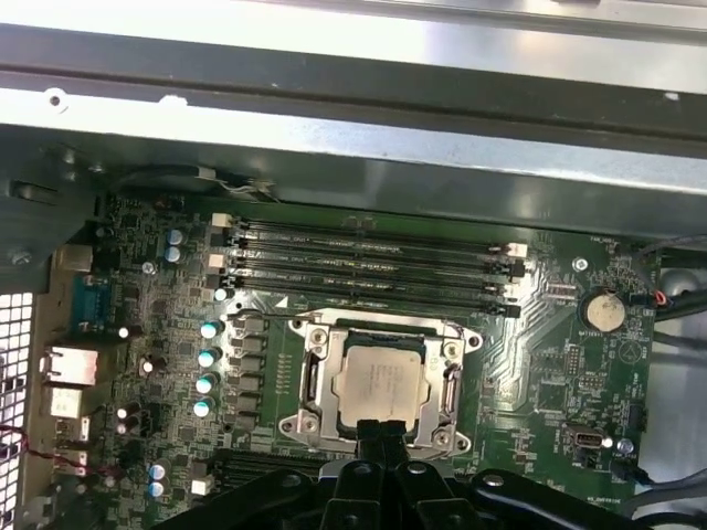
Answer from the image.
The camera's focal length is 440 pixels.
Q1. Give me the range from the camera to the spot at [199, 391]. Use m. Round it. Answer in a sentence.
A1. The estimated depth of the spot at [199, 391] from the camera is 0.23 metres.

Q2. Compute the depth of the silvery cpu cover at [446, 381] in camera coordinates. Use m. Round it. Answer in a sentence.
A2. The depth at the silvery cpu cover at [446, 381] is 0.23 metres.

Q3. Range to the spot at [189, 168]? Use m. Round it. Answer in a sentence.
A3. From the lens, the spot at [189, 168] is about 0.18 metres away.

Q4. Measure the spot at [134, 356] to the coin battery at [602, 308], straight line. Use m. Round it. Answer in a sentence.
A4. The distance separating the spot at [134, 356] and the coin battery at [602, 308] is roughly 0.25 metres.

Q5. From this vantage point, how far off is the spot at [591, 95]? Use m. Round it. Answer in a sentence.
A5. The camera's distance to the spot at [591, 95] comes out to 0.08 metres.

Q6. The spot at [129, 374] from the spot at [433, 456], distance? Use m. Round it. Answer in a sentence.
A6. The distance separating the spot at [129, 374] and the spot at [433, 456] is roughly 0.17 metres.

